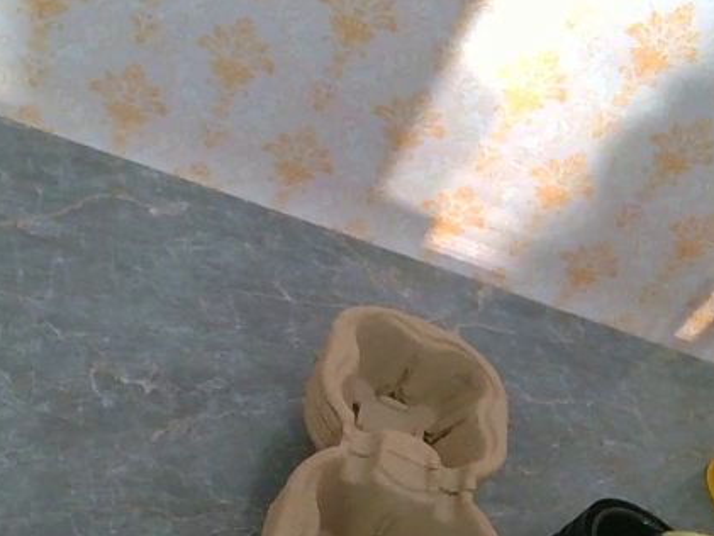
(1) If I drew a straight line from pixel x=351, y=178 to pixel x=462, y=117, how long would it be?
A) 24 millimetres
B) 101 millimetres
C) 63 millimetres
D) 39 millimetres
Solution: B
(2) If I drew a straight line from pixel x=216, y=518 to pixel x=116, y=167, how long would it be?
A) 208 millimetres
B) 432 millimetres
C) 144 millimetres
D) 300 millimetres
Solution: D
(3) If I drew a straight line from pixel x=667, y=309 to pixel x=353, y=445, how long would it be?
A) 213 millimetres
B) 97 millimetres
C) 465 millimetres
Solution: C
